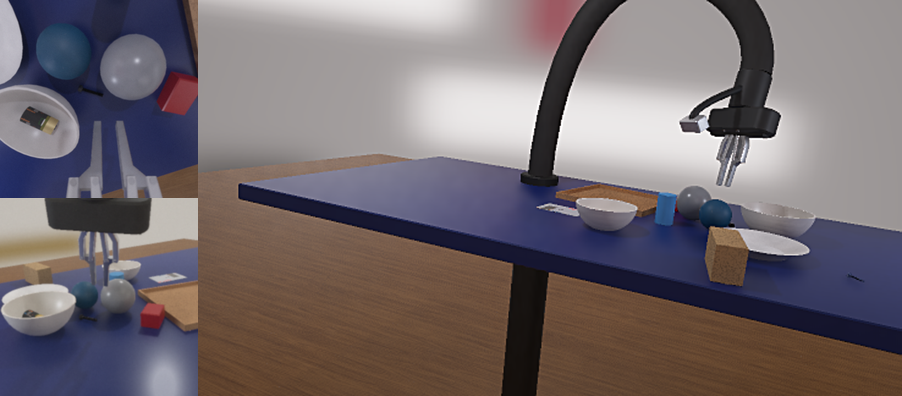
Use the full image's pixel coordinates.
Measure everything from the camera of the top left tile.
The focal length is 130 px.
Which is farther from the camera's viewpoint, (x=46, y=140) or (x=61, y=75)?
(x=46, y=140)

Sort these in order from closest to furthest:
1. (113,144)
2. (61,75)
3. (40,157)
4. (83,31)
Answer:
(61,75) < (83,31) < (40,157) < (113,144)

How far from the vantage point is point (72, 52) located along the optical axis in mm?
118

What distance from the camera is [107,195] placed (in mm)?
2015

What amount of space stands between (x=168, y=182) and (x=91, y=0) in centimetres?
220.0

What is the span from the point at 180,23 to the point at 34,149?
266mm

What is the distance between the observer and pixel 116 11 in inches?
5.59

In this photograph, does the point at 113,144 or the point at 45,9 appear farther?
the point at 113,144

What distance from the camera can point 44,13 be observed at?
14.9cm

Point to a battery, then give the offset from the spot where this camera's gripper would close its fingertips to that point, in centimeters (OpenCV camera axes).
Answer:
[39, 120], offset (-9.8, 0.7, 6.5)

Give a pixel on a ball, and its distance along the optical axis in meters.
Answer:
(133, 66), 0.106 meters

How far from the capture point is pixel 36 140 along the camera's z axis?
0.22 meters

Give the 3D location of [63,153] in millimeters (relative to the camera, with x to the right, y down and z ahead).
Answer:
(-54, 83, 200)

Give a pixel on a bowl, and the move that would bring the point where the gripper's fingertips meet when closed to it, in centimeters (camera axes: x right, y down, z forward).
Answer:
(25, 135), offset (-13.2, 3.6, 8.8)

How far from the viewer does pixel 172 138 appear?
22.7cm

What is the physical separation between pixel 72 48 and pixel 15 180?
406 millimetres

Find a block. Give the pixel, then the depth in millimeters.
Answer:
(179, 93), 155 millimeters

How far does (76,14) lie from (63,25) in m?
0.04

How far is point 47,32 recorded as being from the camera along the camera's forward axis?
0.12m

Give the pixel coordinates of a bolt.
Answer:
(89, 91)

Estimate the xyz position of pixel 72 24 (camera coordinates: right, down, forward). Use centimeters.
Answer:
(-3.2, -8.7, 15.2)

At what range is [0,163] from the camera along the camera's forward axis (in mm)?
316
